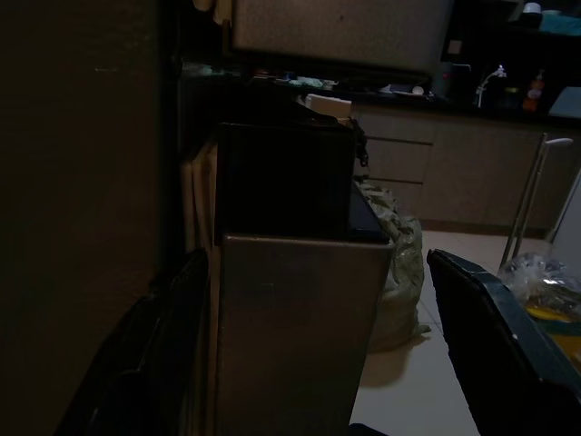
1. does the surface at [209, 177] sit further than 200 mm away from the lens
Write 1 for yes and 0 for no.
0
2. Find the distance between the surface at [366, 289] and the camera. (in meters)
Depth: 0.111 m.
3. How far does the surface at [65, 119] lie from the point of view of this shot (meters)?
0.091 m.
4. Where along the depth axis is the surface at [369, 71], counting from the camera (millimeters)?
It's roughly 83 mm from the lens.
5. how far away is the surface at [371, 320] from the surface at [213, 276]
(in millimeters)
approx 51 mm
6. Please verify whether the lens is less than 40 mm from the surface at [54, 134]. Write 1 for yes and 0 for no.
0
